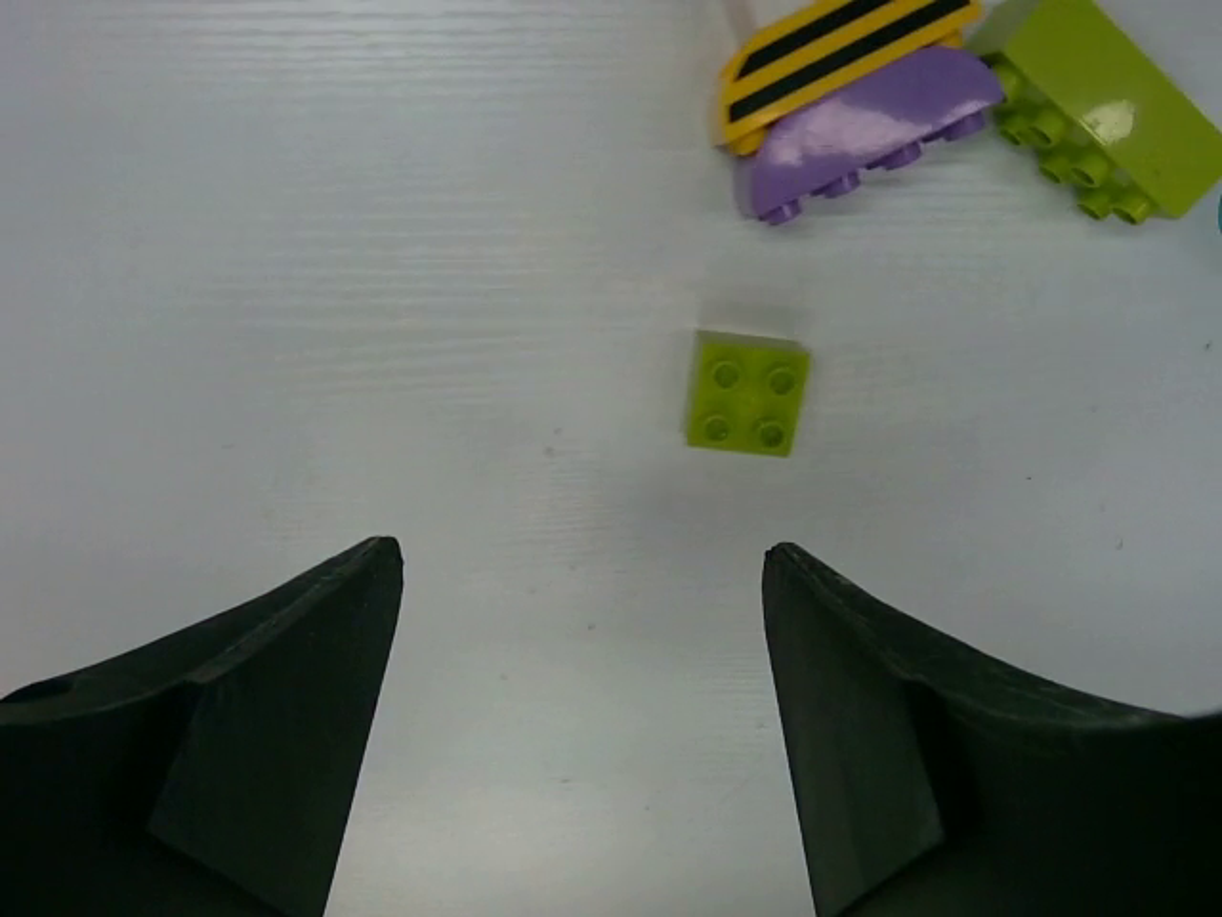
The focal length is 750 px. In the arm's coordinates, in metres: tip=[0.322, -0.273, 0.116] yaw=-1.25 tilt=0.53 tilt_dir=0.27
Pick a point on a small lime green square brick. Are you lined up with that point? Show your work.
Small lime green square brick: at (745, 390)
Where the gripper would land: (578, 421)
Gap right in the picture ≈ 0.048 m
Gap up in the picture ≈ 0.016 m
Picture right, in the arm's axes = (cos(yaw), sin(yaw)) = (cos(-1.25), sin(-1.25)) = (0.315, -0.949)
Picture up, in the arm's axes = (-sin(yaw), cos(yaw)) = (0.949, 0.315)
Move = gap right · picture right + gap up · picture up = 0.048 · (0.315, -0.949) + 0.016 · (0.949, 0.315) = (0.030, -0.041) m
New position = tip + move = (0.322, -0.273) + (0.030, -0.041) = (0.352, -0.314) m
Distance to move = √(0.030² + (-0.041)²) = 0.051 m
Lined up (within 0.02 m)? 0.051 ≥ 0.02, so no
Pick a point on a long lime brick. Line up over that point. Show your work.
Long lime brick: at (1100, 106)
Where the gripper would land: (578, 421)
Gap right in the picture ≈ 0.125 m
Gap up in the picture ≈ 0.089 m
Picture right, in the arm's axes = (cos(yaw), sin(yaw)) = (cos(-1.25), sin(-1.25)) = (0.315, -0.949)
Picture up, in the arm's axes = (-sin(yaw), cos(yaw)) = (0.949, 0.315)
Move = gap right · picture right + gap up · picture up = 0.125 · (0.315, -0.949) + 0.089 · (0.949, 0.315) = (0.124, -0.091) m
New position = tip + move = (0.322, -0.273) + (0.124, -0.091) = (0.446, -0.364) m
Distance to move = √(0.124² + (-0.091)²) = 0.154 m
Lined up before moving (within 0.02 m)? 0.154 ≥ 0.02, so no
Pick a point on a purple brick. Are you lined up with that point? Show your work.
Purple brick: at (869, 130)
Where the gripper would land: (578, 421)
Gap right in the picture ≈ 0.070 m
Gap up in the picture ≈ 0.083 m
Picture right, in the arm's axes = (cos(yaw), sin(yaw)) = (cos(-1.25), sin(-1.25)) = (0.315, -0.949)
Picture up, in the arm's axes = (-sin(yaw), cos(yaw)) = (0.949, 0.315)
Move = gap right · picture right + gap up · picture up = 0.070 · (0.315, -0.949) + 0.083 · (0.949, 0.315) = (0.101, -0.040) m
New position = tip + move = (0.322, -0.273) + (0.101, -0.040) = (0.423, -0.313) m
Distance to move = √(0.101² + (-0.040)²) = 0.109 m
Lined up (within 0.02 m)? 0.109 ≥ 0.02, so no
